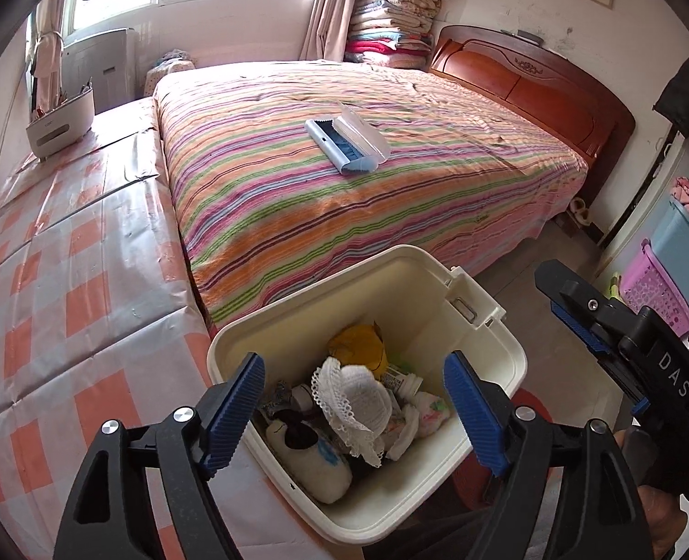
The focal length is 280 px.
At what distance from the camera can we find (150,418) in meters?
0.14

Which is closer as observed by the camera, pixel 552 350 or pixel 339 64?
pixel 552 350

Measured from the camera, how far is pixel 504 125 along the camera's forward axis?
927 mm

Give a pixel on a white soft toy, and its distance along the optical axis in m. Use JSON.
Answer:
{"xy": [315, 461], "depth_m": 0.213}

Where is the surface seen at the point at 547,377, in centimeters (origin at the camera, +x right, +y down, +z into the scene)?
(67.5, 32.4, 72.5)

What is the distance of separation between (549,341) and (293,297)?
40.50 inches

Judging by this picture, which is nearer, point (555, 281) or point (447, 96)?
point (555, 281)

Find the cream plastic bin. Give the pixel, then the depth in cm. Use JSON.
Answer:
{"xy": [485, 346], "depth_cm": 23.7}

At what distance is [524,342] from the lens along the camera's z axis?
0.80m

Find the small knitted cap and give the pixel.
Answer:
(357, 404)

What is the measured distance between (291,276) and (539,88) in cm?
212.4

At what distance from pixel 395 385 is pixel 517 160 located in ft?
2.24

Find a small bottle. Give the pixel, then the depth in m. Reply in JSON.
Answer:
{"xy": [400, 381], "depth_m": 0.287}

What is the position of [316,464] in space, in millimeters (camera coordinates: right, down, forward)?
(-26, 163, 211)

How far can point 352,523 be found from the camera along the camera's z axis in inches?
4.93

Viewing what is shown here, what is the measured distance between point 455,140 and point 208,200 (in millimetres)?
515

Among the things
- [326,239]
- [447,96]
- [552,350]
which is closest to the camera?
[326,239]

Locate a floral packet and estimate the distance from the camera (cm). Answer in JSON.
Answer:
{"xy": [430, 408], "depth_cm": 25.3}

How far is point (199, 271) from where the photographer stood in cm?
25.3

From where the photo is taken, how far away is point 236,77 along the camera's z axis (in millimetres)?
731

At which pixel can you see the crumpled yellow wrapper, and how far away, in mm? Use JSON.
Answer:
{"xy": [359, 346], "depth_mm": 275}

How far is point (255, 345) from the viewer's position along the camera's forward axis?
0.20 meters

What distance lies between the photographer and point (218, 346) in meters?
0.17
